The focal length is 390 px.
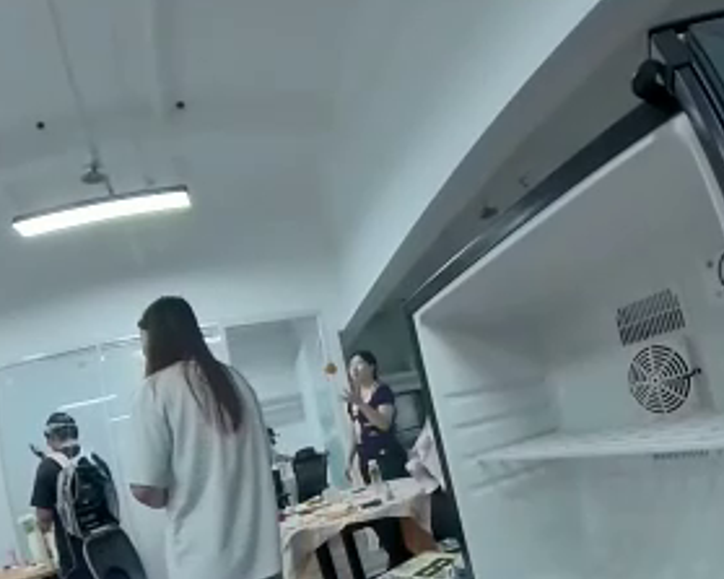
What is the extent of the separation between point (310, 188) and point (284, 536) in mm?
3270

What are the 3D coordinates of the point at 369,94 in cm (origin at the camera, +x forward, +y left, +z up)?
(270.6, -2.2, 131.9)

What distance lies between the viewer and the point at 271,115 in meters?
3.242

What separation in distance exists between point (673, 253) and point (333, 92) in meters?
3.199

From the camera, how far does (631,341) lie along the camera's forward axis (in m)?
0.403

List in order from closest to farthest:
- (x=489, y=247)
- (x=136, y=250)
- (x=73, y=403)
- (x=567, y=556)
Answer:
(x=489, y=247) → (x=567, y=556) → (x=73, y=403) → (x=136, y=250)

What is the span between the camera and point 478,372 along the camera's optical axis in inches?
19.24

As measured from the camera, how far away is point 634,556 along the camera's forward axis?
1.159 feet

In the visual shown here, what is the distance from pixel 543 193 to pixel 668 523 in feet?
1.366

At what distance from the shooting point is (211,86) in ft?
9.464

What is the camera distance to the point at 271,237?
3934 mm

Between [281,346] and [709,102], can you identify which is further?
[281,346]

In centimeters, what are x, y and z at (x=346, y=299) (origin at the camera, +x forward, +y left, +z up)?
(365.1, 14.3, -9.1)

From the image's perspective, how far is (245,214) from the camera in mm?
3966

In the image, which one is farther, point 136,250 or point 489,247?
point 136,250

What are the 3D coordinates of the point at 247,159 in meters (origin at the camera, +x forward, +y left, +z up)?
(3.604, 1.007, 1.159)

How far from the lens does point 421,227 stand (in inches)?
89.51

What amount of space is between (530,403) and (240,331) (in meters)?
3.593

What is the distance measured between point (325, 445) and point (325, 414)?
1.073 ft

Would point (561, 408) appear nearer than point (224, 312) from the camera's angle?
Yes

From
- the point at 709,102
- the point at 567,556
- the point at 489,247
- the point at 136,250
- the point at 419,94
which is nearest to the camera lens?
the point at 709,102

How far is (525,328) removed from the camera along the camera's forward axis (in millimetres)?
537

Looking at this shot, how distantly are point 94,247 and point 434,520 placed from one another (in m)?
3.804
